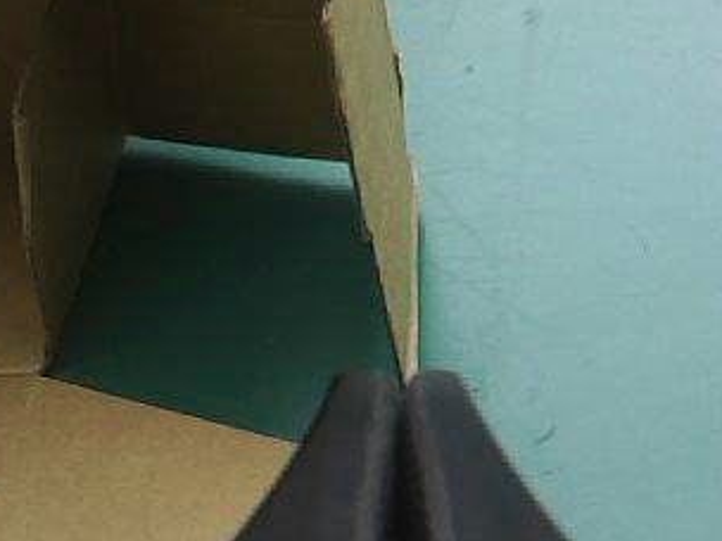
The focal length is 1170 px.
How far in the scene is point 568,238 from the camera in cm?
34.3

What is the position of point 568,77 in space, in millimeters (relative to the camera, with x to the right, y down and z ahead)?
(71, -66, 393)

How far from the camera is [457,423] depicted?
108 millimetres

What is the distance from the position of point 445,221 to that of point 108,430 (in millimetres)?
115

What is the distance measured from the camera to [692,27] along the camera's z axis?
403 mm

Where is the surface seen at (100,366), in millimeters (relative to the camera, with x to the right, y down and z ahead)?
(-72, 26, 330)

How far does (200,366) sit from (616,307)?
11.5cm

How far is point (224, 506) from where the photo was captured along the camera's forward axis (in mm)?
293

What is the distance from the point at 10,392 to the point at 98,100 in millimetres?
88

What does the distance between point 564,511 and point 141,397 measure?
0.115 m

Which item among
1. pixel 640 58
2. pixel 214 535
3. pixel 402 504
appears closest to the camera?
pixel 402 504

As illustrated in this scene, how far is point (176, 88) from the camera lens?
357 mm

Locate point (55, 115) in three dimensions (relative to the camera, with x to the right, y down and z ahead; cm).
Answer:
(-8.4, -4.3, 32.2)

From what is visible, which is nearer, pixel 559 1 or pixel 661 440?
pixel 661 440

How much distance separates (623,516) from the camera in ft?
0.924

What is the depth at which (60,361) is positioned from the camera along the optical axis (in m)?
0.333

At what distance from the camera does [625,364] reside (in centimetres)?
31.1

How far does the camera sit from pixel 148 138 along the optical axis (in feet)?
1.286

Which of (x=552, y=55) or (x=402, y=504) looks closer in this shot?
(x=402, y=504)

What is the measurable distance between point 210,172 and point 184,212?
0.75 inches

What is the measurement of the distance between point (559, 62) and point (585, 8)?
1.30 inches

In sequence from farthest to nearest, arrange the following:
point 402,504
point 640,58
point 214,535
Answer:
point 640,58 → point 214,535 → point 402,504
